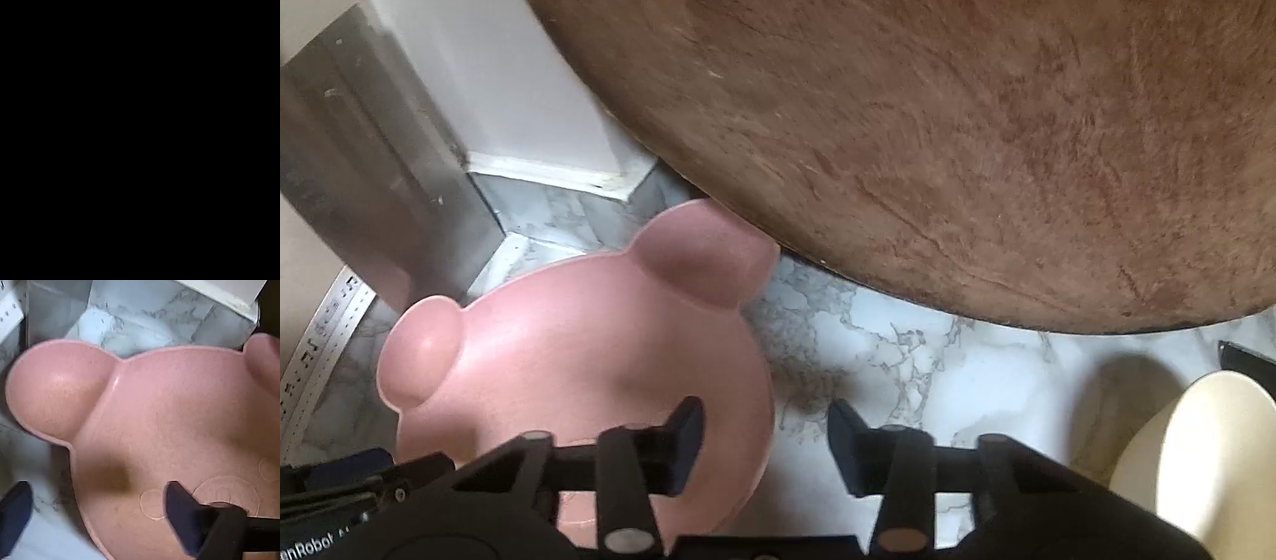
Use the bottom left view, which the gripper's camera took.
From the viewpoint of this photo, the marble counter at column 53, row 541 is 17.2cm away.
The depth of pixel column 113, row 488 is 18.7cm.
In this image, the depth of pixel column 182, row 447 is roughly 22.3cm.
The photo places pixel column 62, row 497 at a depth of 18.6cm.
In camera coordinates, pixel column 40, row 384 has a depth of 18.9cm.
